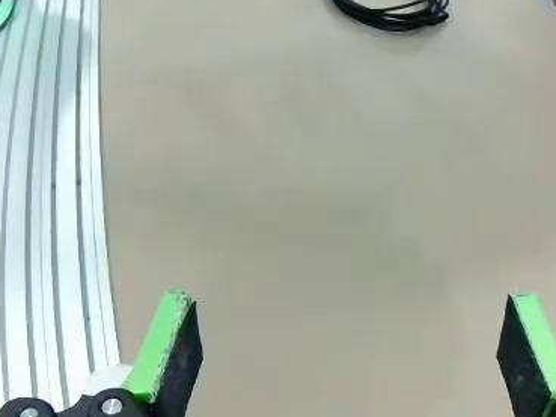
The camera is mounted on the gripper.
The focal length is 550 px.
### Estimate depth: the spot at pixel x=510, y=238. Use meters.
0.428

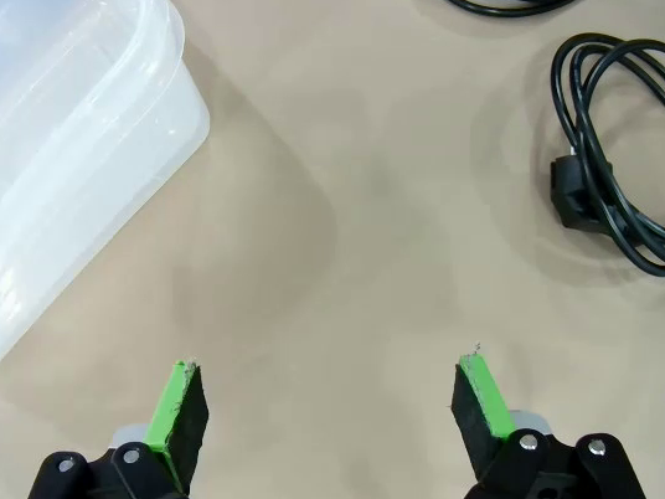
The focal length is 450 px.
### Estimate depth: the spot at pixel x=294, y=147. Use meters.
0.254

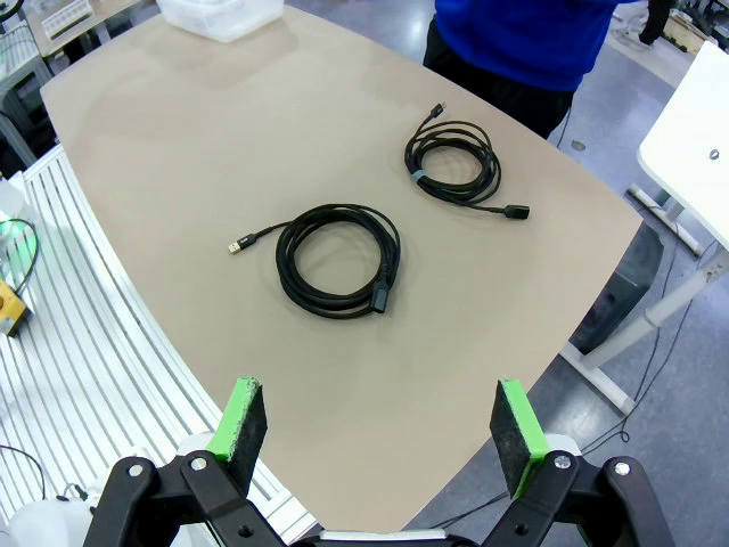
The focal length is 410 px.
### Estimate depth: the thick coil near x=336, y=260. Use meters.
0.486

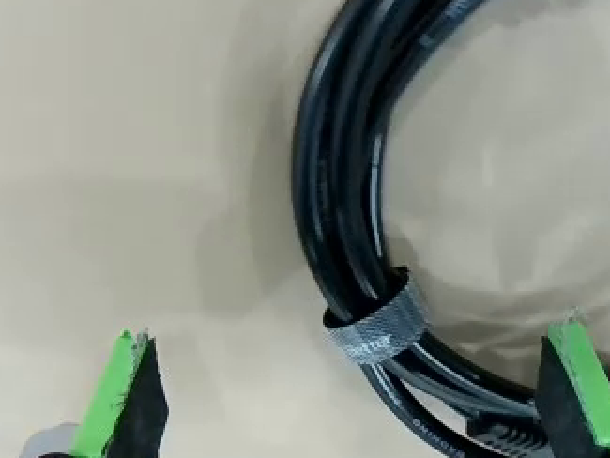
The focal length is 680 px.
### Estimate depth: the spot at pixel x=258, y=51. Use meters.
0.138

